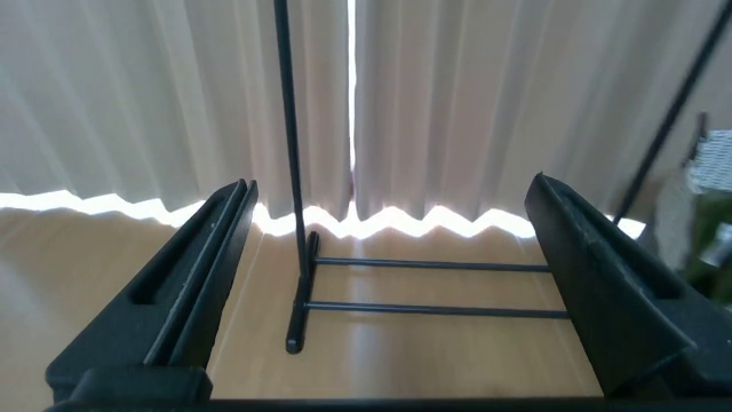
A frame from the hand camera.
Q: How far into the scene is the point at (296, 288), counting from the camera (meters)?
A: About 0.951 meters from the camera.
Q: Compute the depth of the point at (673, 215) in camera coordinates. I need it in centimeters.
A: The point at (673, 215) sits about 66.6 centimeters away.
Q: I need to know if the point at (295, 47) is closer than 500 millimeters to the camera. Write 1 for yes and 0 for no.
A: 0
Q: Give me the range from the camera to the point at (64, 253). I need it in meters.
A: I'd estimate 1.090 meters.
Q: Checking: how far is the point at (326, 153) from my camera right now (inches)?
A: 42.7 inches from the camera.
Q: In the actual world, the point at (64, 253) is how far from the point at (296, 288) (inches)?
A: Somewhere around 28.9 inches.
